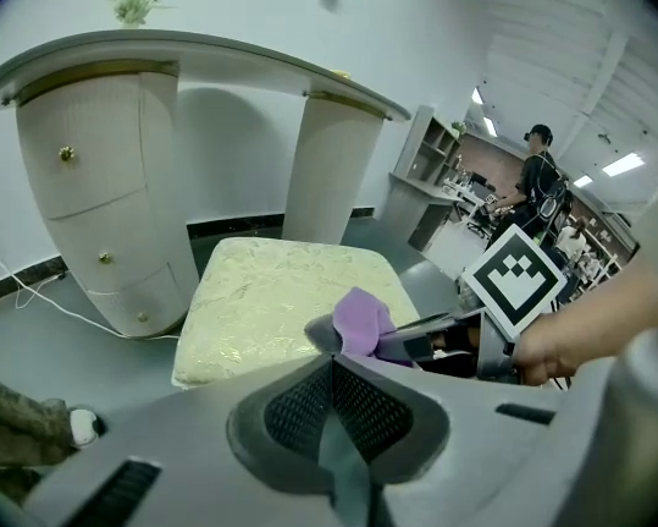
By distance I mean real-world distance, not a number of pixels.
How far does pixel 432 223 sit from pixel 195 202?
1.994 m

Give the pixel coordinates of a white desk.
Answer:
(92, 187)

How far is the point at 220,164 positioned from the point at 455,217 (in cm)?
220.5

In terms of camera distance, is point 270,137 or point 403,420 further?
point 270,137

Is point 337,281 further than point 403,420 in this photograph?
Yes

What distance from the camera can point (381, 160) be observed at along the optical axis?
51.11 inches

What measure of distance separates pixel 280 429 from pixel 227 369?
0.423ft

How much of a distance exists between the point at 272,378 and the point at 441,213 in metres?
2.097

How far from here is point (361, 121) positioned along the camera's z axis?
1.566ft

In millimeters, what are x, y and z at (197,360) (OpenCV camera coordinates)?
(-134, 98, 150)

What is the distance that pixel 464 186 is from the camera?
3.253 metres

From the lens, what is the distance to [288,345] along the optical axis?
189mm

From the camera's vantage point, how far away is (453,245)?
2.561 meters

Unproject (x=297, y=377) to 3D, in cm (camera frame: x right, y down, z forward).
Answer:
(-1.5, 5.3, 7.7)

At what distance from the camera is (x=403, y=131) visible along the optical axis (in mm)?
1213

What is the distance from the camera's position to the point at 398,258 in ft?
4.172

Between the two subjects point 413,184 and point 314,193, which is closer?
point 314,193

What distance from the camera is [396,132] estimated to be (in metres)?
1.187
